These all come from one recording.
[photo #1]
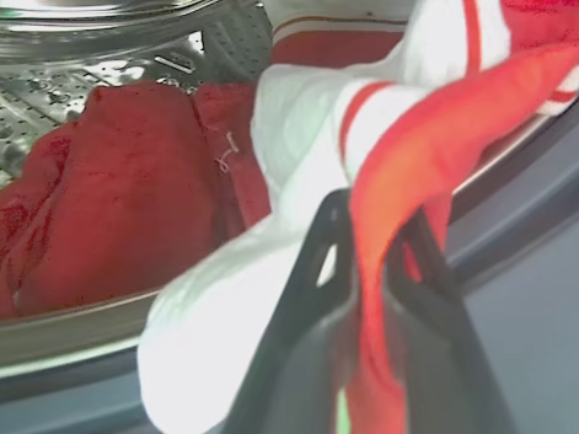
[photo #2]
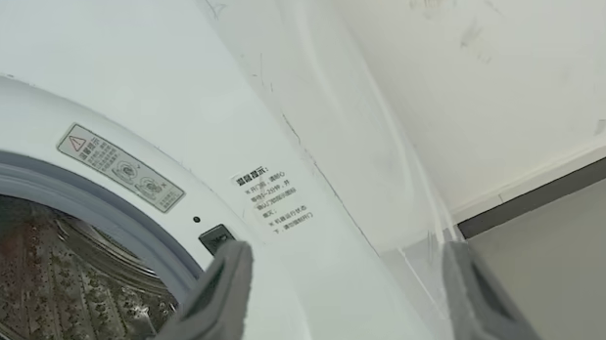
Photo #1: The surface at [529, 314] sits 17.2 cm from the camera.
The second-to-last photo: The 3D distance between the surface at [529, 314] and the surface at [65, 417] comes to 13.6 cm.
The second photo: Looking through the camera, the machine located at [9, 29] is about 28.4 cm away.
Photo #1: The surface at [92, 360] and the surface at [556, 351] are 13.9 cm apart.
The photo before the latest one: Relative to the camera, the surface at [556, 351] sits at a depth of 16.2 cm.
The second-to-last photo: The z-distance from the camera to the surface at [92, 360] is 20.2 cm.
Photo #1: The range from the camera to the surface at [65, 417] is 18.9 cm.
